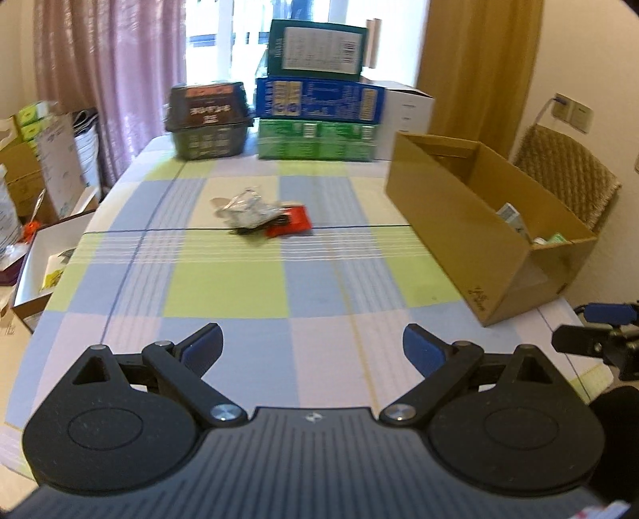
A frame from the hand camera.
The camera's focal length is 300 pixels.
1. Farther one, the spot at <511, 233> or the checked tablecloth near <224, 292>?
The checked tablecloth near <224, 292>
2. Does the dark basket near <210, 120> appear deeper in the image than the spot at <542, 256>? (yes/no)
Yes
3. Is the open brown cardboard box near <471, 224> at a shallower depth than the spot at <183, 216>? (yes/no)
Yes
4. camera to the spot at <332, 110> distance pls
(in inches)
23.1 in
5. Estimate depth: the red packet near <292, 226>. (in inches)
17.3 in
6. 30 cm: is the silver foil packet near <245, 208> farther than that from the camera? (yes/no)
Yes
